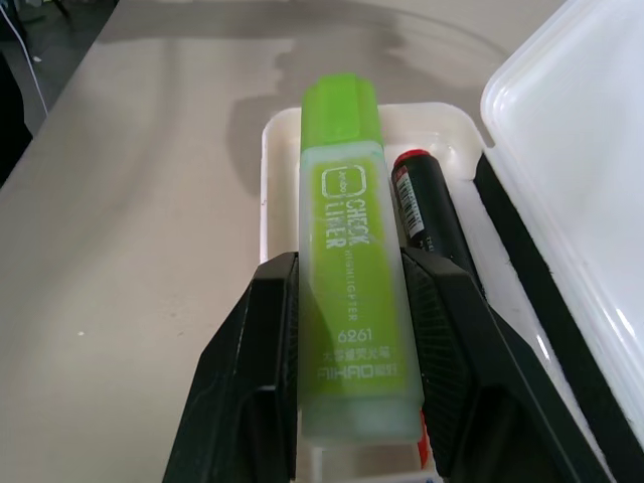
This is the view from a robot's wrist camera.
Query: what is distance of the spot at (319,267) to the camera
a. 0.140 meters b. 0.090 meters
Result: b.
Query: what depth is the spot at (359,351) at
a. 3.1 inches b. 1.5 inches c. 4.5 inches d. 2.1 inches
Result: a.
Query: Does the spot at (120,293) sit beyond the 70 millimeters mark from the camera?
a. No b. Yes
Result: b.
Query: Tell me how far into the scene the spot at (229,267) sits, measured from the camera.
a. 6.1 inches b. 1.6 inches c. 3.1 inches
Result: a.
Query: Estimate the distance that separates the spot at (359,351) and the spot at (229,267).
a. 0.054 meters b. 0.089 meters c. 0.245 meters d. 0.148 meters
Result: b.
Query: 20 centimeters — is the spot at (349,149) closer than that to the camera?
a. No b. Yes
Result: b.
